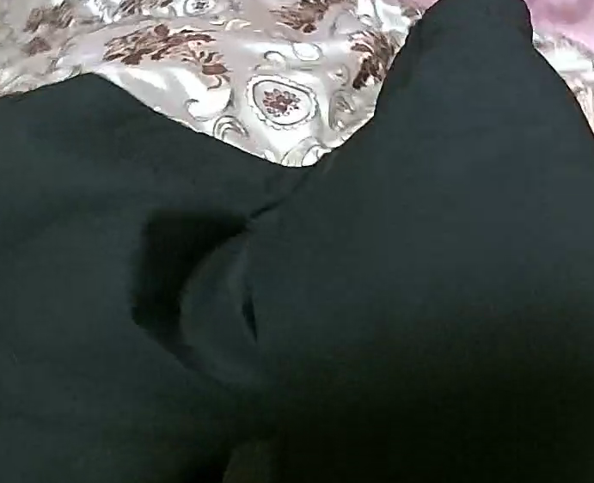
Input: At what distance from the camera does the spot at pixel column 3, row 119 appear (cm)? A rough figure will do. Answer in a sentence.
Output: The camera sees the spot at pixel column 3, row 119 at a depth of 21 centimeters.
Input: Which object, the spot at pixel column 4, row 216 or the spot at pixel column 170, row 160, has more distance to the camera? Answer in a sentence.
Output: Between the spot at pixel column 4, row 216 and the spot at pixel column 170, row 160, the more distant from the lens is the spot at pixel column 170, row 160.
Input: Tell me if the spot at pixel column 85, row 265 is beyond 6 centimeters from the camera. True or false?
Output: True
Input: What's the range from the camera to the spot at pixel column 494, row 248 (cm)? A rough figure will do. Answer in a sentence.
Output: The distance from the camera to the spot at pixel column 494, row 248 comes out to 9 centimeters.
Input: i need the depth for the spot at pixel column 581, row 239
I need it in cm. A rough figure will do. Answer in a sentence.
Output: The spot at pixel column 581, row 239 lies at roughly 9 centimeters from the camera.
